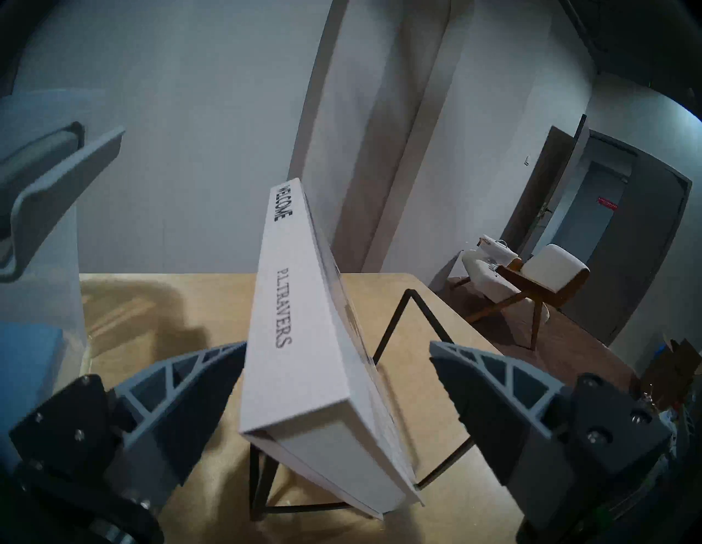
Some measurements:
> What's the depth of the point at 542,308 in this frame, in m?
1.9 m.
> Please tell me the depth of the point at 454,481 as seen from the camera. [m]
0.2 m.
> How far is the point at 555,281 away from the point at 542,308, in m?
0.2 m.
